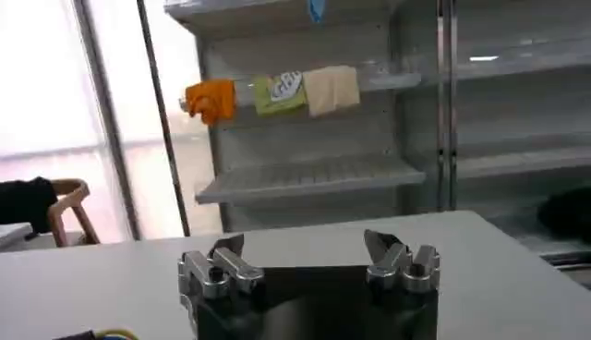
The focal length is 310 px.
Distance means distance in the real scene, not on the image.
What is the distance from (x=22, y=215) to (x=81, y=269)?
1.49m

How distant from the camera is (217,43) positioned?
4.803 feet

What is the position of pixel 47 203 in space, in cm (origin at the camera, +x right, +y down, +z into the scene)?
(-141.0, 15.5, 169.5)

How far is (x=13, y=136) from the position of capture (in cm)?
188.6

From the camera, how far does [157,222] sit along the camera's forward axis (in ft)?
6.31

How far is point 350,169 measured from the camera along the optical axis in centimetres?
130.9

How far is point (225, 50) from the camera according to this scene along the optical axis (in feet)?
4.81

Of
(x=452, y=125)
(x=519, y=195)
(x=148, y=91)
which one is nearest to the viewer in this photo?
(x=452, y=125)

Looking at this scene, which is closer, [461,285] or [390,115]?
[461,285]

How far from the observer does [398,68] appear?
1.37 meters

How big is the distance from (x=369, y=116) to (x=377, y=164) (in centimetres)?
26.6

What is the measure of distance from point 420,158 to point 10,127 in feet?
7.79

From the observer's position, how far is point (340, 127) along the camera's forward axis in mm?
1489

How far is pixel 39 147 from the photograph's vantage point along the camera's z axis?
1893 mm

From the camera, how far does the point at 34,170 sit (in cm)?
193.6

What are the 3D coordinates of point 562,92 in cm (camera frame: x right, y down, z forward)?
(123.0, -38.7, 141.1)

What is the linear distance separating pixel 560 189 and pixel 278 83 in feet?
4.76

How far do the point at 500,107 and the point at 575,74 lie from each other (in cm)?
34.7

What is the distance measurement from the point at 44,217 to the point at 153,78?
1.26 metres

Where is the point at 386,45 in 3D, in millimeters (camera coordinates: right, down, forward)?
(409, -609, 1426)

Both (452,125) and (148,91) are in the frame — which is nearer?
(452,125)

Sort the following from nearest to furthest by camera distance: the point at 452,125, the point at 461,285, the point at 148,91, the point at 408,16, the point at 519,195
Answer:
1. the point at 461,285
2. the point at 452,125
3. the point at 408,16
4. the point at 519,195
5. the point at 148,91

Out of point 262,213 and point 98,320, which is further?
point 262,213
